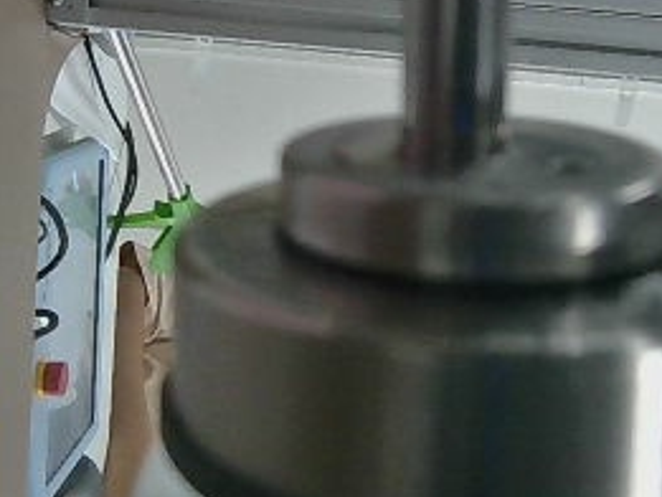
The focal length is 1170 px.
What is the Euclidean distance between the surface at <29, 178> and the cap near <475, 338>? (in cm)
48.6 cm
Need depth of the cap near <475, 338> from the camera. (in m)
0.174 m
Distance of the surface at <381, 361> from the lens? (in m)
0.175 m
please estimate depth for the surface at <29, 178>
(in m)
0.621 m
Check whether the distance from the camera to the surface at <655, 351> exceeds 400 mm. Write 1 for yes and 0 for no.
0
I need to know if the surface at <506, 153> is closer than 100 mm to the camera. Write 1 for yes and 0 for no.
0
